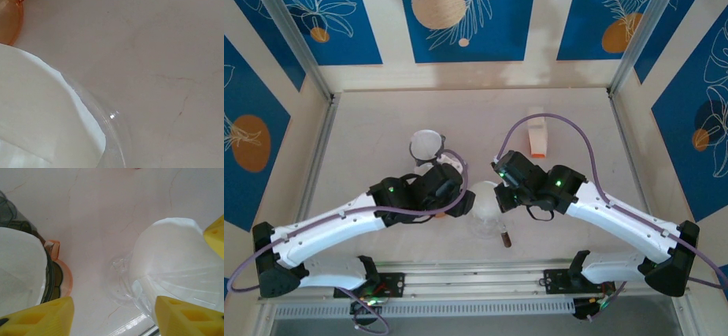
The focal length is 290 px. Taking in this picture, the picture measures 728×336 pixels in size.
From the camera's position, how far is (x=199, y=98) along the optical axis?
0.946 feet

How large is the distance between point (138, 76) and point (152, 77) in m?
0.014

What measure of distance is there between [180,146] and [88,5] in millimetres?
171

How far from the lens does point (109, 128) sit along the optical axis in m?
0.287

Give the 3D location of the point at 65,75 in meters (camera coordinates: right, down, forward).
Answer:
(-0.048, -0.008, 0.296)

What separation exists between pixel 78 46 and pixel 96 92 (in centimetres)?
5.2

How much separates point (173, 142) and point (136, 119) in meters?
0.042

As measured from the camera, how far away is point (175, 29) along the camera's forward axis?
0.299 m

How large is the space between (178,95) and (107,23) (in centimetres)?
10.3

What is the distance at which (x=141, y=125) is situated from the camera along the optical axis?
0.286 m

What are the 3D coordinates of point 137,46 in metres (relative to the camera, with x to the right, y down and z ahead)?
(0.025, -0.038, 0.298)

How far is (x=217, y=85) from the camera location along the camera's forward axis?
0.290 metres

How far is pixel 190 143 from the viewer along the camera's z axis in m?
0.282

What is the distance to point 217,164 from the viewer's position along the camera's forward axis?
27.8 cm

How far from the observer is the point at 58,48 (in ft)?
0.987

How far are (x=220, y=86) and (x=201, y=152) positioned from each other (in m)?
0.067

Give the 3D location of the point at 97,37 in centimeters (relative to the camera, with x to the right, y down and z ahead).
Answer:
(-1.5, -4.7, 30.1)

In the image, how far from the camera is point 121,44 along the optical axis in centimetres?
29.9
